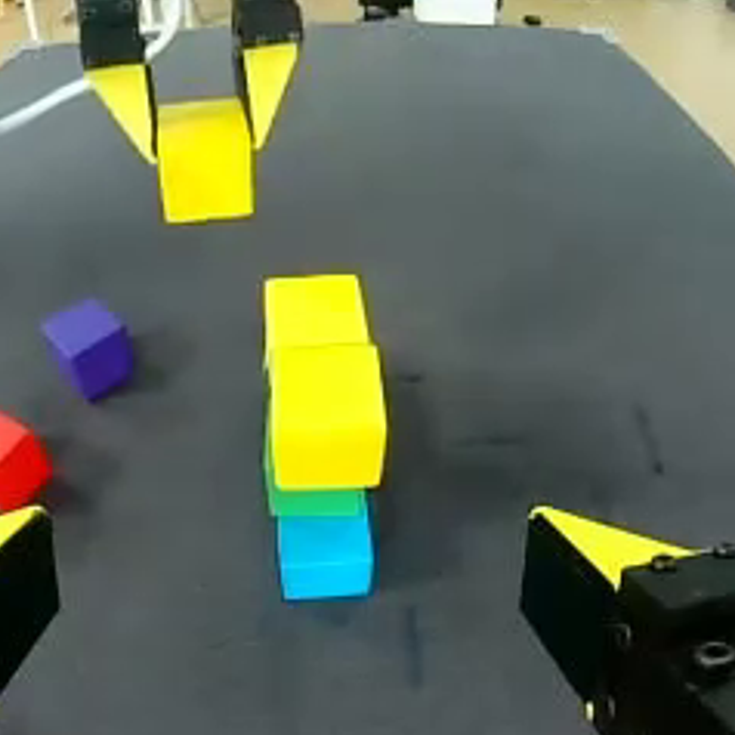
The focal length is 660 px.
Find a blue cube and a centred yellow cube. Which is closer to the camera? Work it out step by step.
Blue cube: pixel (325, 551), depth ≈ 20.0 cm
Centred yellow cube: pixel (331, 421), depth ≈ 16.7 cm
Depths: 16.7 < 20.0
Closer: centred yellow cube
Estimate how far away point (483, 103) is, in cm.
50.5
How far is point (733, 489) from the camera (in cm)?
23.2
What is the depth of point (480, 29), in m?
0.646
